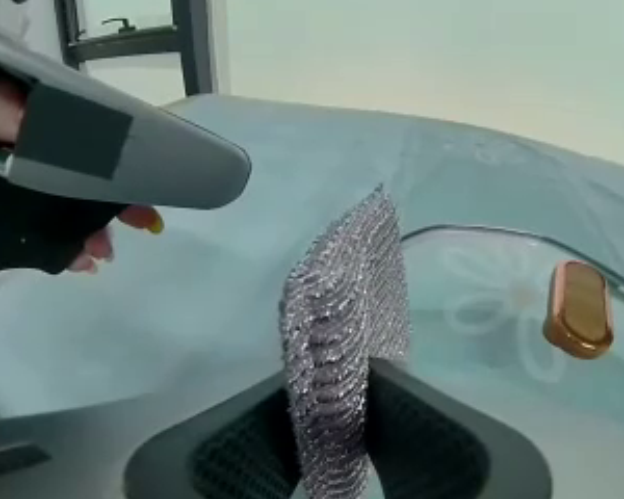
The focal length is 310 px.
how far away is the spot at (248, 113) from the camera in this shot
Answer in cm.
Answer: 65.1 cm
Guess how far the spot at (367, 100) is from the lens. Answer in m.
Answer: 0.980 m
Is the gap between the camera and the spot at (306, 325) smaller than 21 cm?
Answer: yep
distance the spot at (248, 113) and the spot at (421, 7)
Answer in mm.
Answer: 623 mm
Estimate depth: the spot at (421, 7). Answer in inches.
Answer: 28.6 in
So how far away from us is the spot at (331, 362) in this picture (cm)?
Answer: 8.4 cm
